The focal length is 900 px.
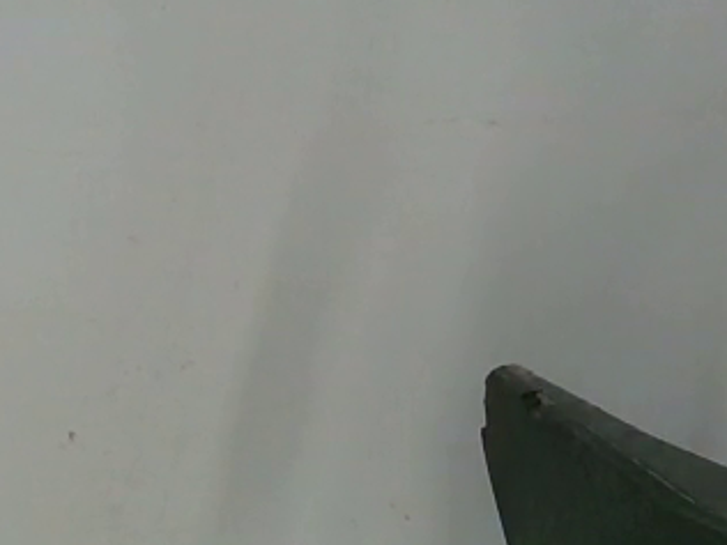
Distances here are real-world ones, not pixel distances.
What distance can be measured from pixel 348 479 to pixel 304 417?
1.10 inches

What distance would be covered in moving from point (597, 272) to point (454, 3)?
122 millimetres

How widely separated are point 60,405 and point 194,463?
0.236ft

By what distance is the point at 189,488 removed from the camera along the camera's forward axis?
0.330 m

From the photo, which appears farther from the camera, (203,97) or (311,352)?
(203,97)

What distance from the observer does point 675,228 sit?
11.74 inches

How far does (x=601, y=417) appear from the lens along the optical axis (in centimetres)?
12.3

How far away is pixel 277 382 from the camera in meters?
0.330

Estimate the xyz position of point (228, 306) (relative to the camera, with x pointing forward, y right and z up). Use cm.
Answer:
(34.8, -5.3, -1.3)

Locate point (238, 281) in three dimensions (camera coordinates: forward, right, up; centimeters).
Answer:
(35.0, -4.9, -0.4)

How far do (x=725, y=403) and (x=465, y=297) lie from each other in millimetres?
85

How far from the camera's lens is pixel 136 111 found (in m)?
0.398

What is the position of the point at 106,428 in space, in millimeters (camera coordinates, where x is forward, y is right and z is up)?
(351, -103, -63)

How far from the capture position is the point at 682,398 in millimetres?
281

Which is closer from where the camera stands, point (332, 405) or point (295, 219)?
point (332, 405)

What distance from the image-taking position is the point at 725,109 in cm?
30.4

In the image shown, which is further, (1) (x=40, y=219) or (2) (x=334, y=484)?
(1) (x=40, y=219)

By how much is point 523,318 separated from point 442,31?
0.119 metres

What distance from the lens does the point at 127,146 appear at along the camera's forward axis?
39.4 cm

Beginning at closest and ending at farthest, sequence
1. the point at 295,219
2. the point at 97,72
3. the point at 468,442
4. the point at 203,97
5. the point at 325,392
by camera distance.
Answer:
the point at 468,442 → the point at 325,392 → the point at 295,219 → the point at 203,97 → the point at 97,72

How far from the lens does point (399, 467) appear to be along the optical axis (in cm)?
30.5

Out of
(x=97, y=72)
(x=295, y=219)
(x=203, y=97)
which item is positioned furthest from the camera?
(x=97, y=72)

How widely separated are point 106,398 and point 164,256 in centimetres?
6.3
